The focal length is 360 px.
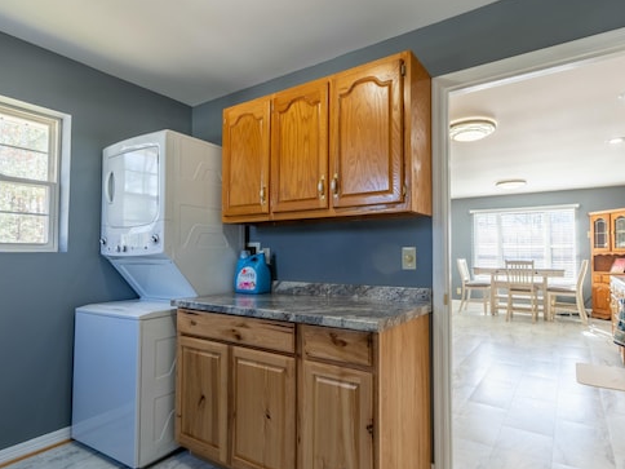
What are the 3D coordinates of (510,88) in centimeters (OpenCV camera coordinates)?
(145, -106, 249)

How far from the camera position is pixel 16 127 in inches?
92.9

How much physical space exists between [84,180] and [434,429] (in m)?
2.62

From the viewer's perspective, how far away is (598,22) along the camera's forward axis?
144 centimetres

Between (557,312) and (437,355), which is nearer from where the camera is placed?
(437,355)

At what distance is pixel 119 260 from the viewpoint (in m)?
2.48

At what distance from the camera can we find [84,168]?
99.1 inches

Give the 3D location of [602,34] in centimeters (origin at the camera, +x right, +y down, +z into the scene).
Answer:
(124, -85, 142)

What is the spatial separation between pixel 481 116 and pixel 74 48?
297 cm

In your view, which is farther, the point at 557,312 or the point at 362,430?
the point at 557,312

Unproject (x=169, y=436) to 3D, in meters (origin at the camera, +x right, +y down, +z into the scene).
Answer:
(-0.79, 1.14, 2.09)

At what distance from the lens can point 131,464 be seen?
1957mm

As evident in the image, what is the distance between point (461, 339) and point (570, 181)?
136 inches

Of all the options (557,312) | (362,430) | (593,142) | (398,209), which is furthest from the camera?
(557,312)

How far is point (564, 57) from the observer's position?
1.51m

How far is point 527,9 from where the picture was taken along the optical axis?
1.62 metres

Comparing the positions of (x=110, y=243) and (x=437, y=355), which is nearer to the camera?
(x=437, y=355)

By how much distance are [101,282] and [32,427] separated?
889 millimetres

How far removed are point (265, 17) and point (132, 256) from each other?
5.21 ft

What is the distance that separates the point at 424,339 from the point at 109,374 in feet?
5.73

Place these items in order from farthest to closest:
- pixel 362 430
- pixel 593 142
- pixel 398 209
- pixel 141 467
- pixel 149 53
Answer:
pixel 593 142 > pixel 149 53 > pixel 141 467 > pixel 398 209 > pixel 362 430

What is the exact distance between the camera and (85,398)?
2.27 meters

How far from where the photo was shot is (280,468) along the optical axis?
158 centimetres
